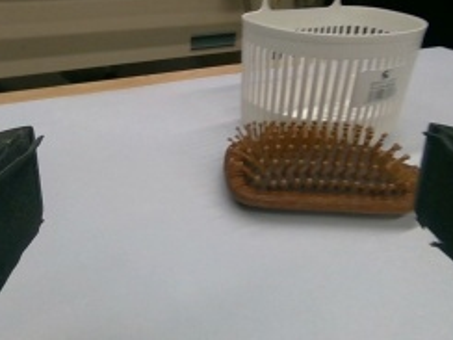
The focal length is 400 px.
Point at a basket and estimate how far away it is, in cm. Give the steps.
Location: (327, 56)
Edges: (244, 32), (418, 47)
Apparent span = √((418 − 244)² + (47 − 32)²) = 175 px
Real span ≈ 13.7 cm
Depth = focal length × real span ÷ apparent span = 400 × 13.7 ÷ 175 = 31.3 cm
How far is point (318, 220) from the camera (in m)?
0.26
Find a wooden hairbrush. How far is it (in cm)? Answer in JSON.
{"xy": [303, 166], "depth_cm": 26.8}
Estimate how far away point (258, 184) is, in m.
0.26
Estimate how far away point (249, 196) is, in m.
0.25
